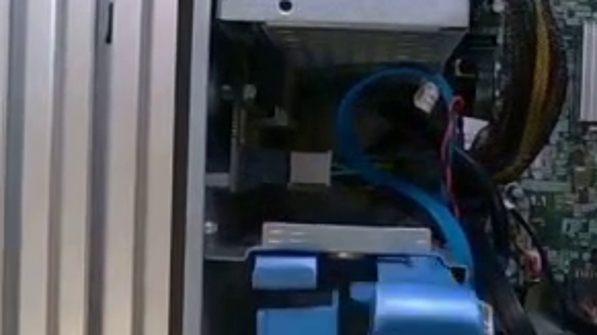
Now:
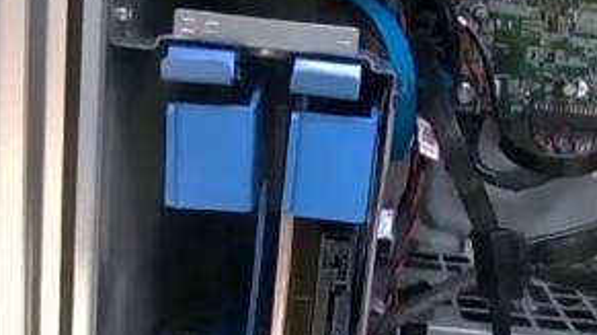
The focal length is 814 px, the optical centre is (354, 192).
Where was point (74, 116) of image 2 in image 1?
[177, 328]
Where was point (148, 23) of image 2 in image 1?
[234, 235]
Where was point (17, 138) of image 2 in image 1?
out of view
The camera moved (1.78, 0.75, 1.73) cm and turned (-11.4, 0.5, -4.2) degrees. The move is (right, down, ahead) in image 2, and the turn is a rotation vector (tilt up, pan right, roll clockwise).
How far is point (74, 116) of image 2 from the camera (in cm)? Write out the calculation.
In image 1: (177, 328)
Lens distortion: small
With the camera's turn undone = (177, 328) rotated by (11.4, -0.5, 4.2) degrees = (168, 152)
Disparity in x = 168 − 74 = 94 px
Pixels from centre = 168 − 354 = -186 px
Depth = (focal length × move right − pixels from centre × move ahead) / disparity = (814 × 1.78 − (-186) × 1.73) / 94 = (1448.92 − (-321.78)) / 94 = 1770.7 / 94 = 18.8 cm
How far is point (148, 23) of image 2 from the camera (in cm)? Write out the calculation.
In image 1: (234, 235)
Lens distortion: small
With the camera's turn undone = (234, 235) rotated by (11.4, -0.5, 4.2) degrees = (229, 63)
Disparity in x = 229 − 148 = 81 px
Pixels from centre = 229 − 354 = -125 px
Depth = (focal length × move right − pixels from centre × move ahead) / disparity = (814 × 1.78 − (-125) × 1.73) / 81 = (1448.92 − (-216.25)) / 81 = 1665.17 / 81 = 20.6 cm
